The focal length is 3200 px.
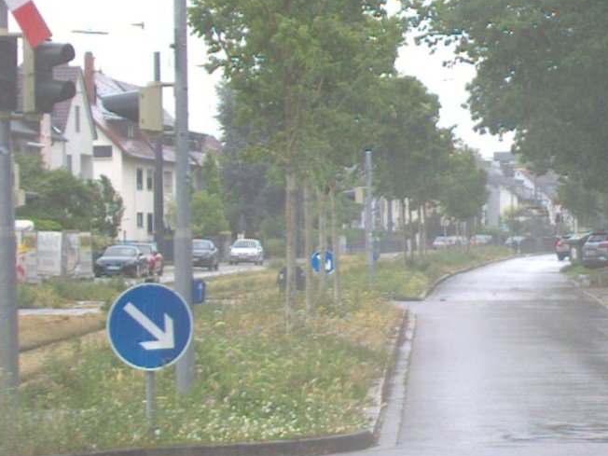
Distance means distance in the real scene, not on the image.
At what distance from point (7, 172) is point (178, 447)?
2.30m

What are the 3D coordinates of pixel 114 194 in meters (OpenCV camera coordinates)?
(-1.34, -0.24, 22.77)

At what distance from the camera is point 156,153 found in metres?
22.6

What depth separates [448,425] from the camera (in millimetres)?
25782

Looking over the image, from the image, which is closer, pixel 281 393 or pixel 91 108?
pixel 91 108

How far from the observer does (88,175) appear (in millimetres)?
22357

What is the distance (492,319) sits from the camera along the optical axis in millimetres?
22282

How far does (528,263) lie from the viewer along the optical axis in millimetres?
22062

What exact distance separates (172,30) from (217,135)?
14.5 feet

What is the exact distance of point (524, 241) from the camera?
2211 cm

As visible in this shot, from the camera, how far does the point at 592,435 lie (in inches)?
963

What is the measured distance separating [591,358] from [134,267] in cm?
324

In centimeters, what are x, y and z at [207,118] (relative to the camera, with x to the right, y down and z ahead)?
(-81, -91, 2696)

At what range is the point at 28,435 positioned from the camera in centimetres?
2149

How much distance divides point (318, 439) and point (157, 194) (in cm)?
206

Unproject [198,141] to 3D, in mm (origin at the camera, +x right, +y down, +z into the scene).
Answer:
(-742, -603, 22444)

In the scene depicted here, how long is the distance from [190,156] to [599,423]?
340 cm

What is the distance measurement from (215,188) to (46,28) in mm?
4363

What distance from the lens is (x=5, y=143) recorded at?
882 inches
